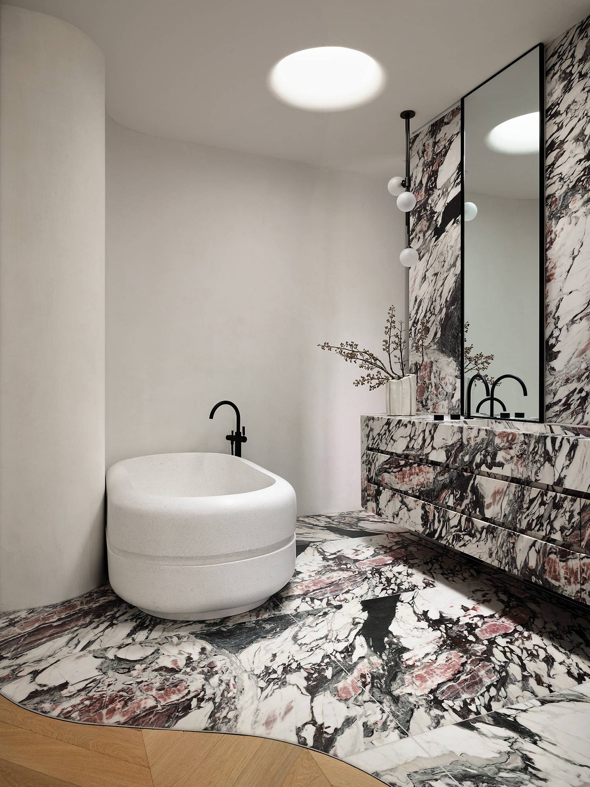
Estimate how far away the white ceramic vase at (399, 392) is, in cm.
294.3
